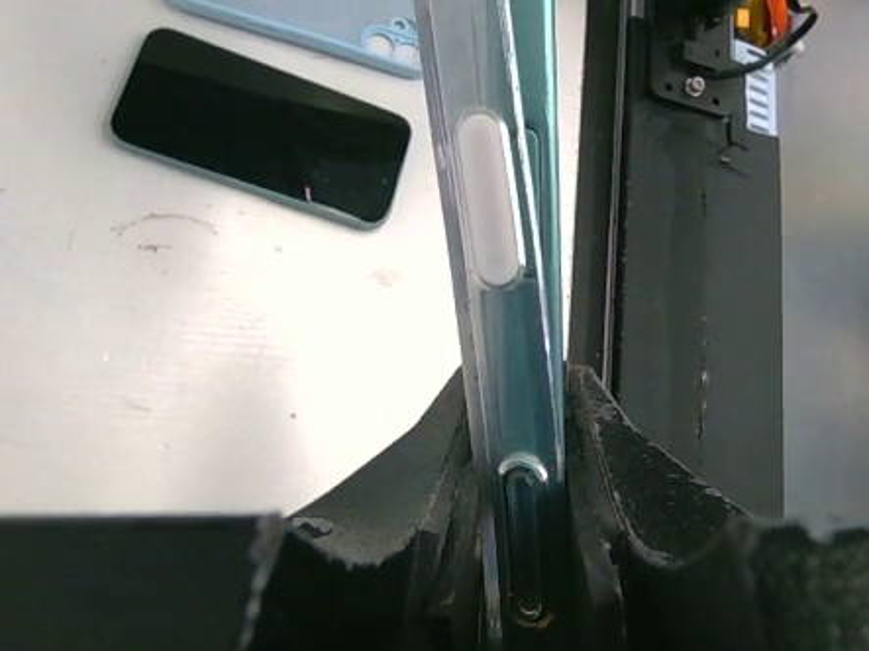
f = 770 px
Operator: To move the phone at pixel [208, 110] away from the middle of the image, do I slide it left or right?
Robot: left
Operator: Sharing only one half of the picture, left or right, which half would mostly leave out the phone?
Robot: right
